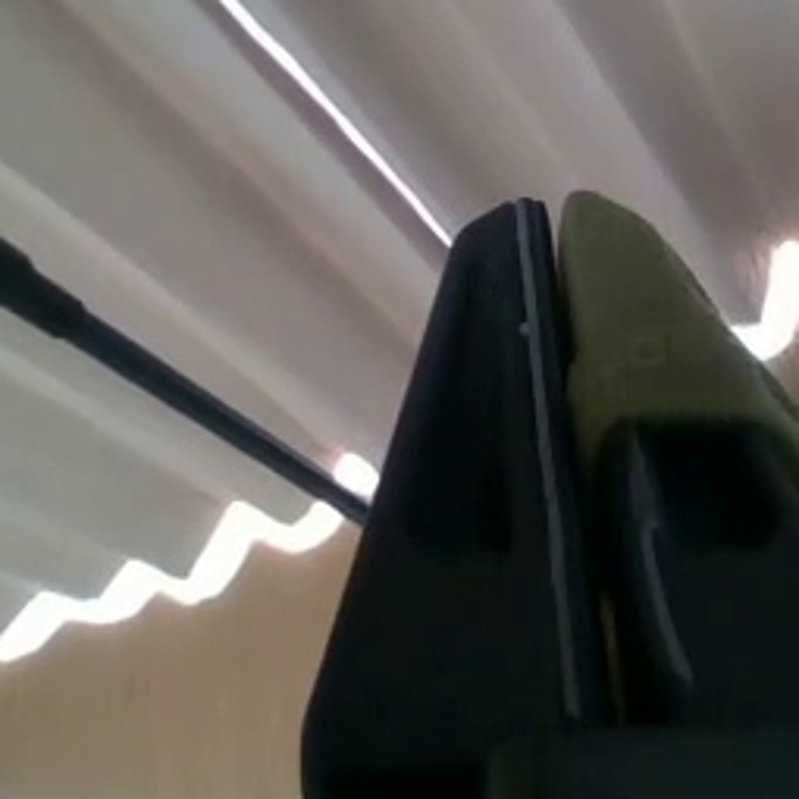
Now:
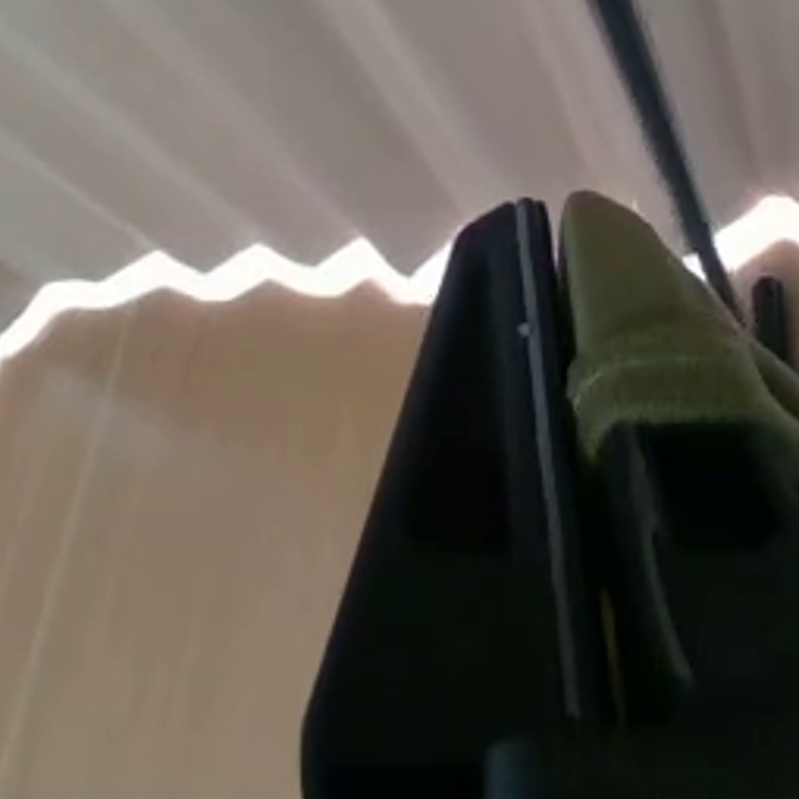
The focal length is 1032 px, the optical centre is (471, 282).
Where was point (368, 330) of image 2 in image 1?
[164, 643]
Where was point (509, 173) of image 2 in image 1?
[233, 458]
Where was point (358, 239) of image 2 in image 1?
[130, 561]
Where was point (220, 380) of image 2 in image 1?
[38, 739]
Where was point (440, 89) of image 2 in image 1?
[133, 409]
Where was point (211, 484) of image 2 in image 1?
out of view
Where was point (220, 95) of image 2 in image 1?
out of view
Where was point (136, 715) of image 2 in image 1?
out of view
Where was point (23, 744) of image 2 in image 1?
out of view
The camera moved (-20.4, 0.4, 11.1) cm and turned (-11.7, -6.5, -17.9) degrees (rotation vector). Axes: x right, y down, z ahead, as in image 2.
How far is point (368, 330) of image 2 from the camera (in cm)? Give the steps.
In image 1: (164, 643)
Lens distortion: small
With the camera's turn undone = (164, 643) rotated by (11.7, 6.5, 17.9) degrees = (238, 330)
Shift in x = 238 − 368 = -130 px
Pixels from centre = 238 − 471 = -233 px
Depth = (focal length × move right − pixels from centre × move ahead) ÷ shift = (1032 × (-20.4) − (-233) × 11.1) ÷ (-130) = (-21052.8 − (-2586.3)) ÷ (-130) = -18466.5 ÷ (-130) = 142.1 cm
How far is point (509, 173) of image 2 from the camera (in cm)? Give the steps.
In image 1: (233, 458)
Lens distortion: small
With the camera's turn undone = (233, 458) rotated by (11.7, 6.5, 17.9) degrees = (345, 186)
Shift in x = 345 − 509 = -164 px
Pixels from centre = 345 − 471 = -126 px
Depth = (focal length × move right − pixels from centre × move ahead) ÷ shift = (1032 × (-20.4) − (-126) × 11.1) ÷ (-164) = (-21052.8 − (-1398.6)) ÷ (-164) = -19654.2 ÷ (-164) = 119.8 cm
